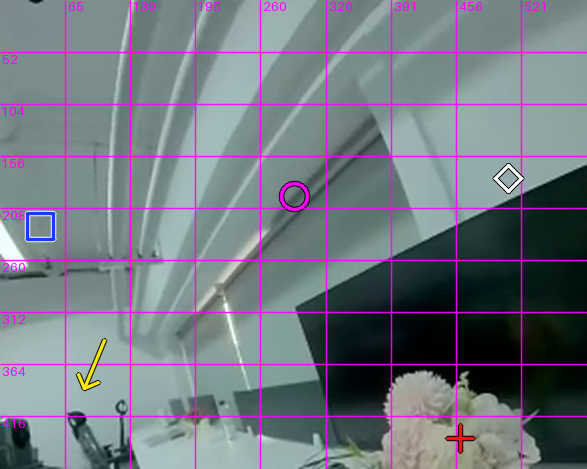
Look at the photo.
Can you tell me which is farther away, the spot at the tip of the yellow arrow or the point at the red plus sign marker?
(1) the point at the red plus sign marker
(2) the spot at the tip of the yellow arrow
(2) the spot at the tip of the yellow arrow
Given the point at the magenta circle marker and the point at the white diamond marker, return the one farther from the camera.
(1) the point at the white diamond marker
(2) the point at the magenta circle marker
(2) the point at the magenta circle marker
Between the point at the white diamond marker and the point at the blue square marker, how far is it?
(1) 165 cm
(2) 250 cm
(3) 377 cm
(3) 377 cm
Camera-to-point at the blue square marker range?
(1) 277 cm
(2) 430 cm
(1) 277 cm
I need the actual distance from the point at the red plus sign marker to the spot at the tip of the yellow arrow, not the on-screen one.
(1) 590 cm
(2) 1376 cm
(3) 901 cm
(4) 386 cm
(4) 386 cm
